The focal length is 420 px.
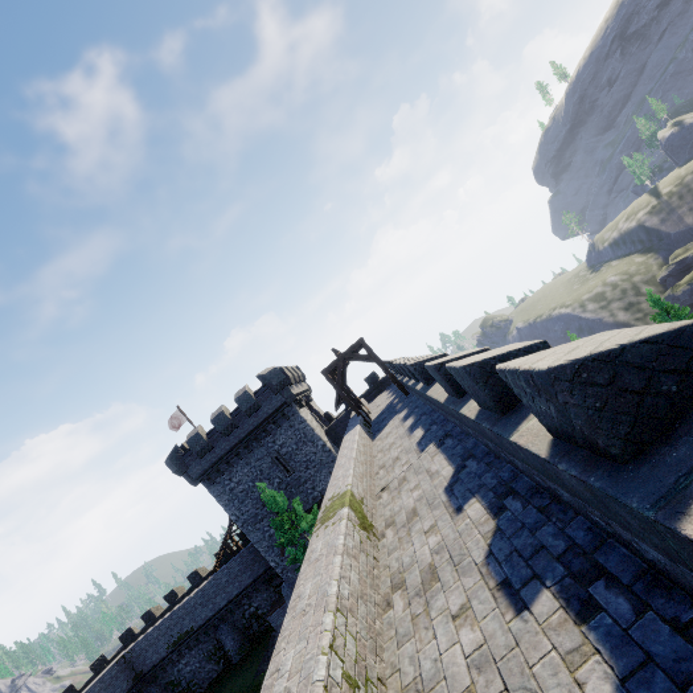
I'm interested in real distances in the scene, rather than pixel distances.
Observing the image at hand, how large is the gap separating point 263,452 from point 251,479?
2365mm

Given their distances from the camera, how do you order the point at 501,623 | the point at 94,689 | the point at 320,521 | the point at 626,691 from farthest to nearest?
the point at 94,689 > the point at 320,521 > the point at 501,623 > the point at 626,691

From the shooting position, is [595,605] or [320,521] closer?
[595,605]

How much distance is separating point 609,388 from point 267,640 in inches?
1619

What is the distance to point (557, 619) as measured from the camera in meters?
3.80

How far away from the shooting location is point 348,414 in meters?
36.8

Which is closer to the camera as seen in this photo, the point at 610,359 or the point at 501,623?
the point at 610,359

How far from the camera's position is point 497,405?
20.3 ft

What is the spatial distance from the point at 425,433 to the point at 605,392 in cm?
1094

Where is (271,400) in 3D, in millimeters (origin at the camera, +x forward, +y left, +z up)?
(34224, 5946, -4453)

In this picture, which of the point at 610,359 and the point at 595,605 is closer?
the point at 610,359

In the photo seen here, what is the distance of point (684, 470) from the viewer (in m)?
2.71

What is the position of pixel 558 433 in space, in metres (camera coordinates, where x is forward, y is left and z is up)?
(4.17, -2.16, -0.90)

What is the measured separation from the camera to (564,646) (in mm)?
3520

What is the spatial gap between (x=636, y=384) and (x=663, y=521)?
1.11 metres

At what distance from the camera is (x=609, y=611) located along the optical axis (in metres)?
3.47

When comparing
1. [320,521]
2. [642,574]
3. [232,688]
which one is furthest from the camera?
[232,688]

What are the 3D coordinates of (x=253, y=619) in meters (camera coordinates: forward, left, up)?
(37.60, 8.32, -24.67)

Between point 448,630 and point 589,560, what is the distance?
5.94 feet

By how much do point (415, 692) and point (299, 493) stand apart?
31.4 metres

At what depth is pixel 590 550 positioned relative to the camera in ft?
13.8

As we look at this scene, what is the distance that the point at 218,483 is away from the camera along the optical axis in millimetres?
34664

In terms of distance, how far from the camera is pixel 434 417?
14676 mm
